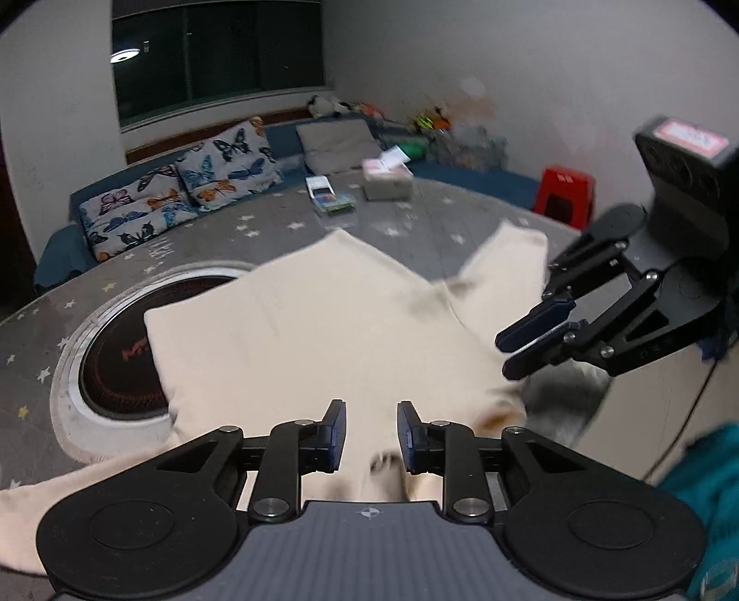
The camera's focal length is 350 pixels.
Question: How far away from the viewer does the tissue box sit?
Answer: 0.580 m

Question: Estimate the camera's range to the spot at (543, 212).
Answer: 1.704 m

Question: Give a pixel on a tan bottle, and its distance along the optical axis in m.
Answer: I can't answer that: there isn't a tan bottle in the photo.

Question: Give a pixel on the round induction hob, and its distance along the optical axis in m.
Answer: (134, 342), 0.312 m

